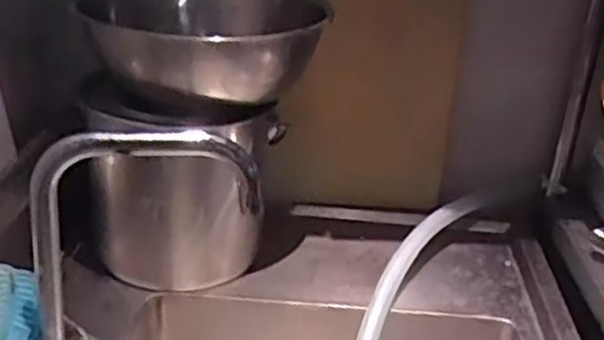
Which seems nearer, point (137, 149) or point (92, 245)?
point (137, 149)

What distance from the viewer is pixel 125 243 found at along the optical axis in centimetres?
112.6

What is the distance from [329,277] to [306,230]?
15.4 cm

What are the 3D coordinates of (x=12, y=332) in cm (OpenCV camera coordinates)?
(-27.7, 15.7, 70.2)

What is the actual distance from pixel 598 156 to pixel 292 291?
1.752 ft

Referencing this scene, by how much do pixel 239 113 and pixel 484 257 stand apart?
1.571 ft

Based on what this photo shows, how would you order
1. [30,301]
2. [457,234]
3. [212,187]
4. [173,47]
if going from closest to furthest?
[30,301] → [173,47] → [212,187] → [457,234]

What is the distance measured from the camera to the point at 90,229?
3.648ft

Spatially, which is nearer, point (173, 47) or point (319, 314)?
point (173, 47)

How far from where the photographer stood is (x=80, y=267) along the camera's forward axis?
104.7 centimetres

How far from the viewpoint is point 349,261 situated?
111.7 cm

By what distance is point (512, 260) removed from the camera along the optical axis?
1.11 metres

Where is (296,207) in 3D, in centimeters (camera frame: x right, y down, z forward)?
(-0.9, 6.5, 124.5)

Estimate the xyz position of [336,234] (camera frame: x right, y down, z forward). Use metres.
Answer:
(0.057, 0.109, 1.201)

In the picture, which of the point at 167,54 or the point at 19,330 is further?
the point at 167,54

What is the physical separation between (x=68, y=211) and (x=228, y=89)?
1.062 ft

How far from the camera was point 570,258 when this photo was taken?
3.601 feet

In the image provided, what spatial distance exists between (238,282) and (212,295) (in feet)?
0.14

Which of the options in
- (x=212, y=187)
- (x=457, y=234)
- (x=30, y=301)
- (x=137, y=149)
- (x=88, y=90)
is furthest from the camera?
(x=457, y=234)

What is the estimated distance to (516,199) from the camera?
3.969ft

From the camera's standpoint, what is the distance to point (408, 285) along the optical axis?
3.347 ft

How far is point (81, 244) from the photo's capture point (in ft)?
3.71

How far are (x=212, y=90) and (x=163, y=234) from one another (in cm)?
28.2
